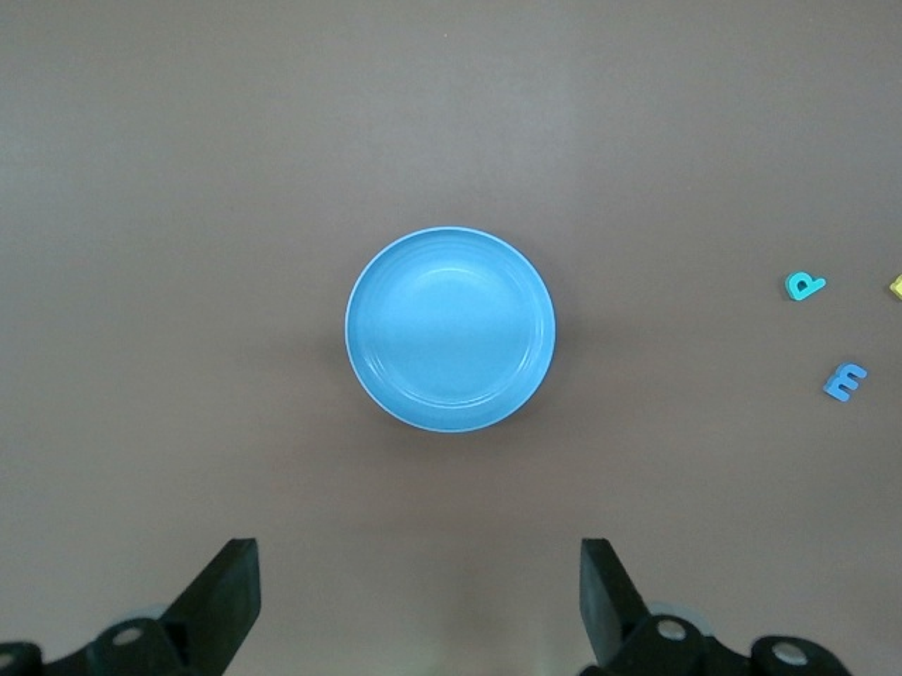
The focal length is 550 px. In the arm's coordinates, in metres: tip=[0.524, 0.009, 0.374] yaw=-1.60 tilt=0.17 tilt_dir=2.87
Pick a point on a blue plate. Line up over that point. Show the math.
Blue plate: at (448, 320)
Where the gripper would land: (459, 310)
Error right in the image ≈ -0.011 m
Error up in the image ≈ -0.009 m
Image right, in the arm's axes = (cos(yaw), sin(yaw)) = (cos(-1.60), sin(-1.60)) = (-0.029, -1.000)
Image up, in the arm's axes = (-sin(yaw), cos(yaw)) = (1.000, -0.029)
Move = error right × image right + error up × image up = -0.011 × (-0.029, -1.000) + (-0.009) × (1.000, -0.029) = (-0.009, 0.011) m
Target = tip + move = (0.524, 0.009) + (-0.009, 0.011) = (0.515, 0.020) m
Distance to move = √((-0.009)² + 0.011²) = 0.014 m
Lined up before moving (within 0.02 m)? 0.014 < 0.02, so yes
